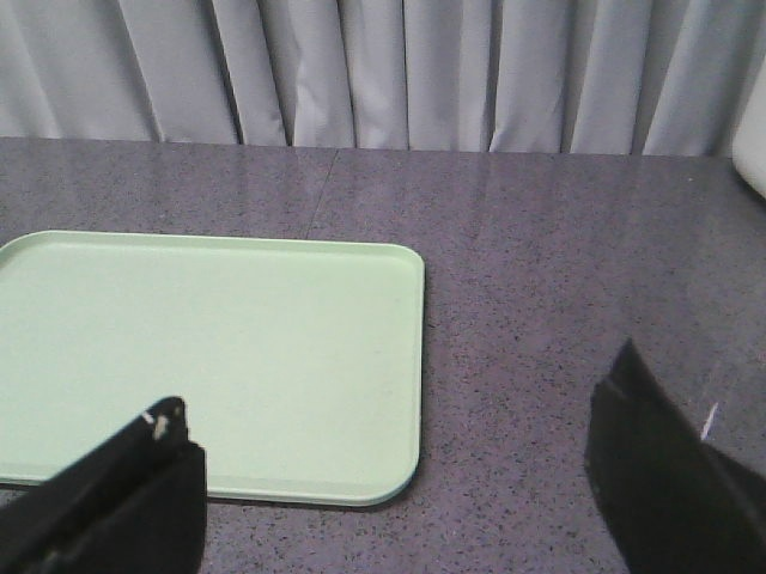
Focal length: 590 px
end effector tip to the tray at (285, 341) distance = 13.0 inches
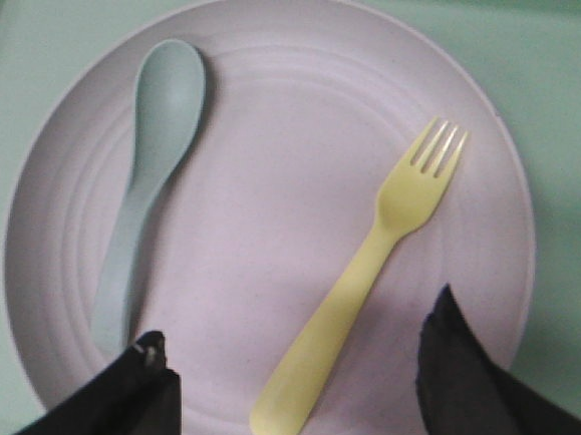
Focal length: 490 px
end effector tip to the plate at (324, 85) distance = 6.6 inches
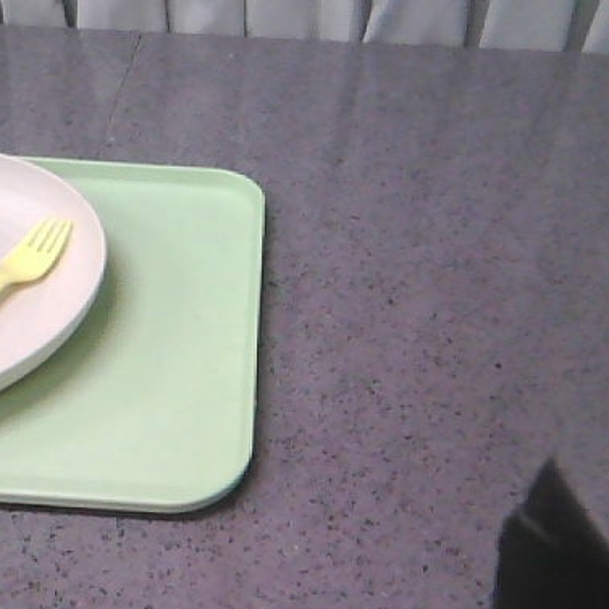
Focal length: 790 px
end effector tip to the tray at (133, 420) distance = 9.8 inches
